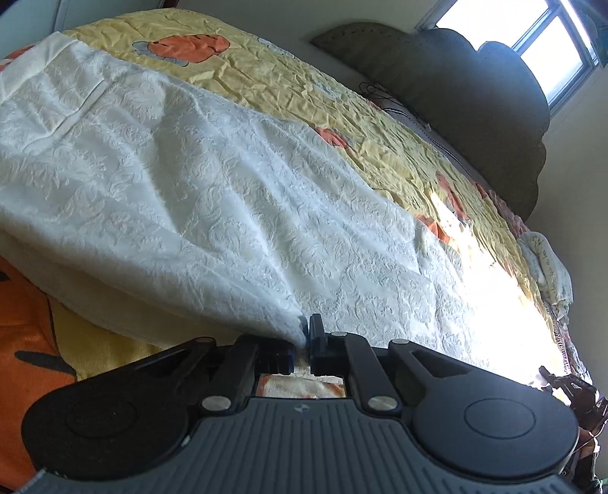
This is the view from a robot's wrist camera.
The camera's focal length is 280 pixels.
How far is it from the point at 205,171 over to the point at 126,371 (mm)? roughly 139 millimeters
What's the 3D distance the point at 395,199 to the point at 391,212 (mm)? ~67 millimeters
Tell me if the point at 344,265 is beyond 400 millimeters from the camera. no
